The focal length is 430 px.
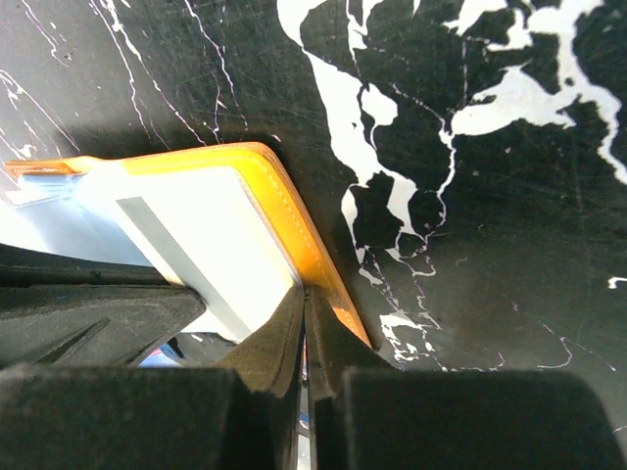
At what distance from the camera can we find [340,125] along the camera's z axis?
0.091m

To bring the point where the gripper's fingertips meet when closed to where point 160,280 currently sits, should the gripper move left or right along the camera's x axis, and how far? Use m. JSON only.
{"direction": "left", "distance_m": 0.057}

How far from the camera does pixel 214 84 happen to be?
0.336 ft

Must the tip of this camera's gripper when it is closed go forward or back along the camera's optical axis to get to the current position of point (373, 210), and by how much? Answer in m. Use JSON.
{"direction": "back", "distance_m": 0.043}

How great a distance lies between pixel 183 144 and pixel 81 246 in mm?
95

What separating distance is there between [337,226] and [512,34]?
6.7cm

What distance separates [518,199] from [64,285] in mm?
145

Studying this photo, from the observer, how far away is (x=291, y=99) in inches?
3.66

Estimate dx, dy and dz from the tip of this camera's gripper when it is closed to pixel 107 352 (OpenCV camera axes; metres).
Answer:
(-0.075, 0.024, 0.009)

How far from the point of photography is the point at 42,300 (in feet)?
0.445

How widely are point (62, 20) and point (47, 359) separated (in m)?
0.110

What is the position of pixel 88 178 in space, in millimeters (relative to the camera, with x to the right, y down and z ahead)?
(-79, -20, 147)

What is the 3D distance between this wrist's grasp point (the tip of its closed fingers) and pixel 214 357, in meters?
0.217

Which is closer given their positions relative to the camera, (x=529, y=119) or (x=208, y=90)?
(x=529, y=119)

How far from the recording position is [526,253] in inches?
3.54

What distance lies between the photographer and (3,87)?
0.552ft

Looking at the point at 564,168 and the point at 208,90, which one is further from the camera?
the point at 208,90

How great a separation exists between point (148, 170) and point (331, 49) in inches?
2.86

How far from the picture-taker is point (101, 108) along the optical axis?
139mm

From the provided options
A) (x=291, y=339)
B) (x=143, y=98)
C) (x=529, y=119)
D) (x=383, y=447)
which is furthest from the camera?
(x=143, y=98)

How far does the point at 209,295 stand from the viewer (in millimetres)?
167

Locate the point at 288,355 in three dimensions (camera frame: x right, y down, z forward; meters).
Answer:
(-0.005, 0.025, 0.086)

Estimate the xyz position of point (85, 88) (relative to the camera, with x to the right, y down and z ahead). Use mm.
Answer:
(-73, -47, 135)

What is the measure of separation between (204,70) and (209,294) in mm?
92

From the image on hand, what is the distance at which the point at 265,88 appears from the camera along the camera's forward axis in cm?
9.5

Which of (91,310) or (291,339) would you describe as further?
(91,310)

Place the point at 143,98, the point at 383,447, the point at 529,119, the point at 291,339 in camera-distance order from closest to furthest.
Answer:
the point at 383,447, the point at 529,119, the point at 291,339, the point at 143,98
